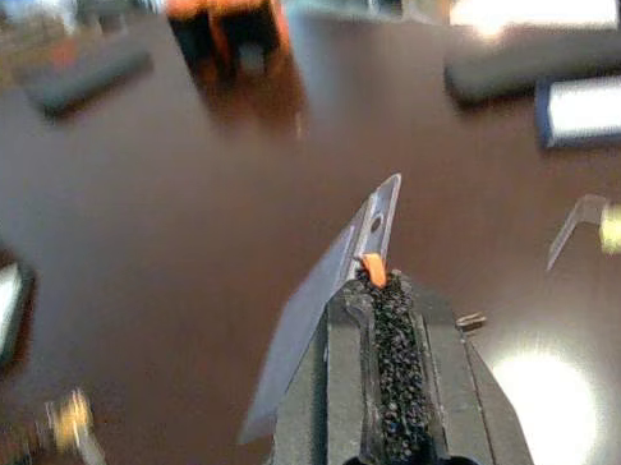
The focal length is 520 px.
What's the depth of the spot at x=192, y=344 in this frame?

27.5 centimeters

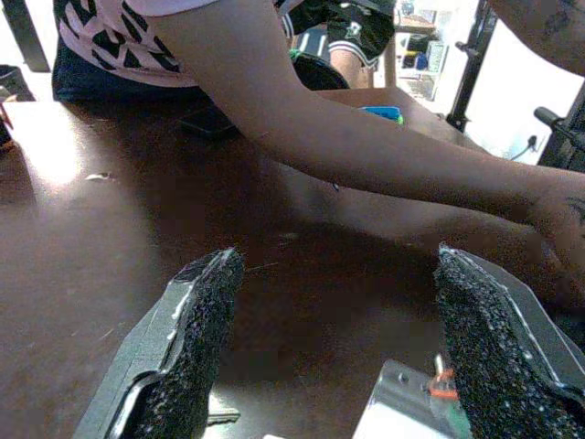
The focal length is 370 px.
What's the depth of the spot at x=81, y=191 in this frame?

40.6 centimeters

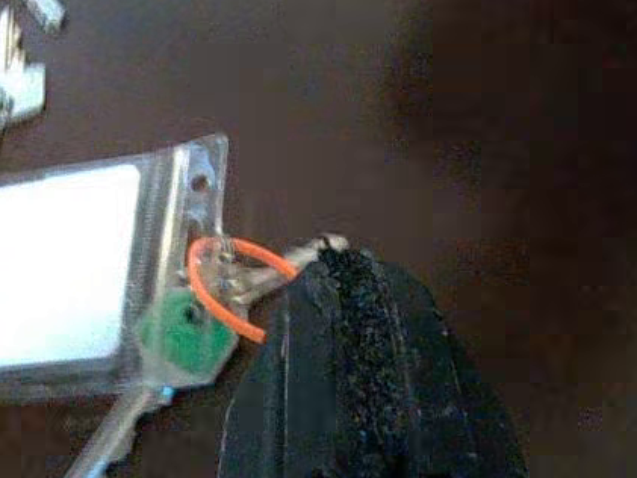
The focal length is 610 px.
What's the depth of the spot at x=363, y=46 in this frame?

16.7 centimeters

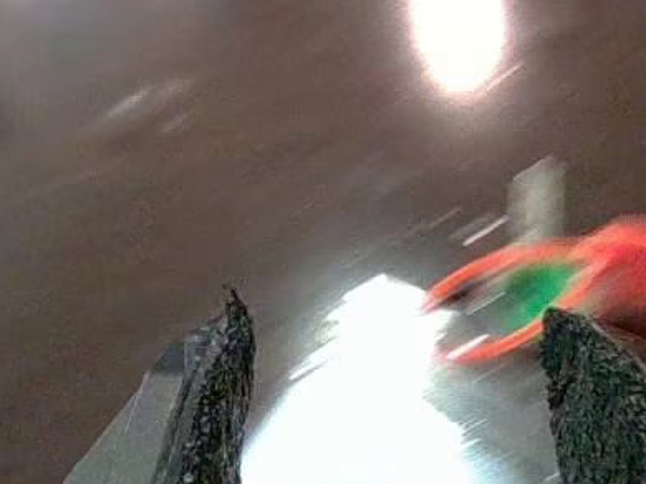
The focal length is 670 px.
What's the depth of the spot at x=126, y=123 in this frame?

22.9 centimeters

